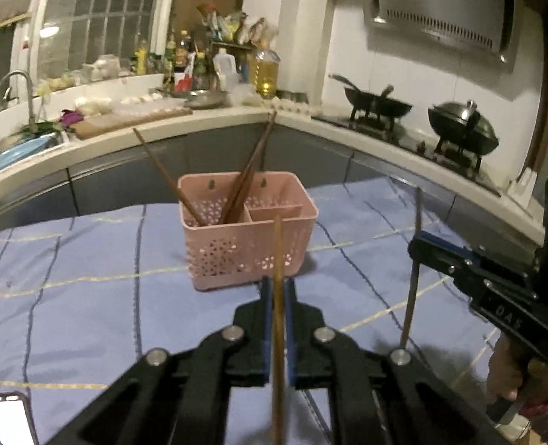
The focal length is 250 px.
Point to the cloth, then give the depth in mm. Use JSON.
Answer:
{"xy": [74, 279], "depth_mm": 256}

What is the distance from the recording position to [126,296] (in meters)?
0.26

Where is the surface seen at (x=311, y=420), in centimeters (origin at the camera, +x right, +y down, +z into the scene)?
(3.7, 19.8, 18.4)

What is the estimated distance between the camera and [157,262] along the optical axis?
0.32 metres

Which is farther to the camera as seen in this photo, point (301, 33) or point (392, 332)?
point (301, 33)

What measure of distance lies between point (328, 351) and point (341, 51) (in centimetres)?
144.7

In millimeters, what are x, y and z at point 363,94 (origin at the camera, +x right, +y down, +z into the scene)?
(334, -483, 788)

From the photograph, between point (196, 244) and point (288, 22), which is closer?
point (196, 244)

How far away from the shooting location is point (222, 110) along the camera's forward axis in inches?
33.54

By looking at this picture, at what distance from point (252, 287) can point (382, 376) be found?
0.886 ft

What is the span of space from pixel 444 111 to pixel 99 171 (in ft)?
3.57

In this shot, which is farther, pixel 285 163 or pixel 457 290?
pixel 285 163

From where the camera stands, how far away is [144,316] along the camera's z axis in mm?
248

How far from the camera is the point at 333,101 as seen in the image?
1241 millimetres

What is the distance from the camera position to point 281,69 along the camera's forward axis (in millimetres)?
1159

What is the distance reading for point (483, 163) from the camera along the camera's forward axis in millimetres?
840

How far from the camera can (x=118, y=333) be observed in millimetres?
219

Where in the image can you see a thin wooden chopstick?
(276, 335)

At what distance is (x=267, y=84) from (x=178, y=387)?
48.11 inches
